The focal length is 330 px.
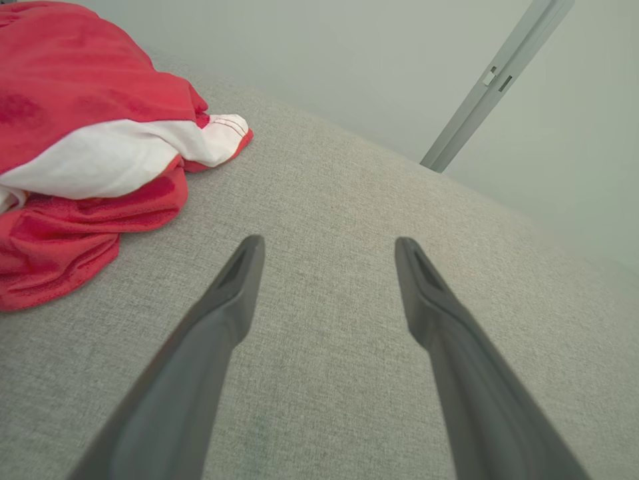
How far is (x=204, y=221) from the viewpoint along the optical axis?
224 millimetres

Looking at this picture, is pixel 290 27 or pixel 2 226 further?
pixel 290 27

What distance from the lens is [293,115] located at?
402mm

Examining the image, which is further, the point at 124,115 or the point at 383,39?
the point at 383,39

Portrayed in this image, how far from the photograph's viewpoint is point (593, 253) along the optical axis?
0.521 m

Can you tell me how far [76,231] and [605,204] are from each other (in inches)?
43.82

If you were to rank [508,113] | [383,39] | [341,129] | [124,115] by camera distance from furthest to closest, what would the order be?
[508,113] → [383,39] → [341,129] → [124,115]

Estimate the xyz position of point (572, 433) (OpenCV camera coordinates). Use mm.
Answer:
(185, 141, 231)

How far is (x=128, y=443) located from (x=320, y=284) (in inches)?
7.03

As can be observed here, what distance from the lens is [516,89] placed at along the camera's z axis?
67.9cm

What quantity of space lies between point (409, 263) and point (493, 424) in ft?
0.146

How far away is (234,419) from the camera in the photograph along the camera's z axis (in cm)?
16.1

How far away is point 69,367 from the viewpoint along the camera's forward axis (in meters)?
0.147

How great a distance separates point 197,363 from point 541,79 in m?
0.854

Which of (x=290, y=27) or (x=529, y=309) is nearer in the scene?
(x=529, y=309)

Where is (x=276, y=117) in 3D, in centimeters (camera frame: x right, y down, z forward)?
(-5.0, -14.6, 37.8)

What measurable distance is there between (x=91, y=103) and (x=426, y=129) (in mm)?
722

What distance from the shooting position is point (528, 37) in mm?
610

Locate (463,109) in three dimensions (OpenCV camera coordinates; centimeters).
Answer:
(32.4, -29.4, 71.1)

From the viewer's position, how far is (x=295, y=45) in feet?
2.142

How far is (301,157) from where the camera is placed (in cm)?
32.8

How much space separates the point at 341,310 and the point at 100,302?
0.462 ft

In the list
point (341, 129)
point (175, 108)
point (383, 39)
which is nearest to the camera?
point (175, 108)
